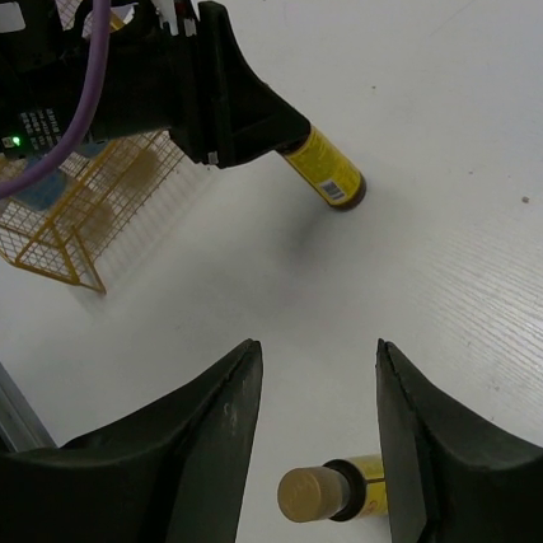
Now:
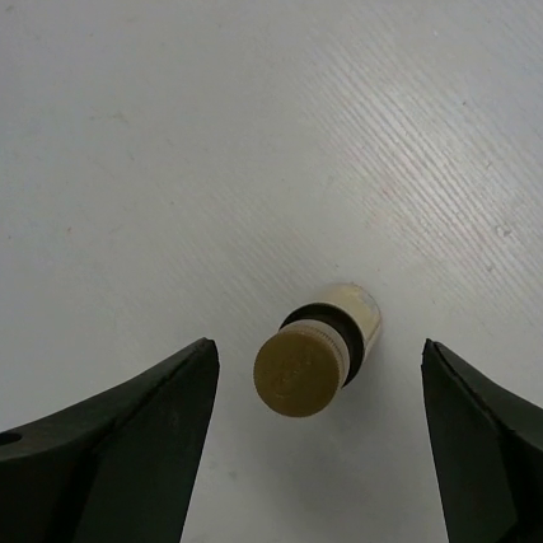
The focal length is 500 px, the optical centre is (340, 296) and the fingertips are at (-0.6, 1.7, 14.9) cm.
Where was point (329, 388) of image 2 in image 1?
[313, 507]
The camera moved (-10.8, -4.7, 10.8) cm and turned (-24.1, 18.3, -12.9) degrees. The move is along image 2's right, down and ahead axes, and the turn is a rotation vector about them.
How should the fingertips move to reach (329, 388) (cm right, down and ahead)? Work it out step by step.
Same point in image 1: (313, 507)
Lens distortion: small
Corrected for the turn = (313, 507) rotated by (24.1, -18.3, 12.9) degrees = (128, 263)
Parallax in x = 128 − 329 = -201 px
Pixels from centre = 128 − 340 = -212 px
Depth = (focal length × move right − pixels from centre × move ahead) ÷ parallax = (500 × (-10.8) − (-212) × 10.8) ÷ (-201) = (-5400 − (-2289.6)) ÷ (-201) = -3110.4 ÷ (-201) = 15.5 cm
Right of the camera = (x − centre x) × depth ÷ focal length = (329 − 340) × 15.5 ÷ 500 = -0.3 cm
Down from the camera = (y − centre y) × depth ÷ focal length = (388 − 296) × 15.5 ÷ 500 = 2.9 cm
From the fingertips = (right, down, depth) − fingertips = (-0.3, 2.9, 15.5) − (-0.6, 1.7, 14.9) = (0.3, 1.2, 0.6) cm
Between the fingers? maybe
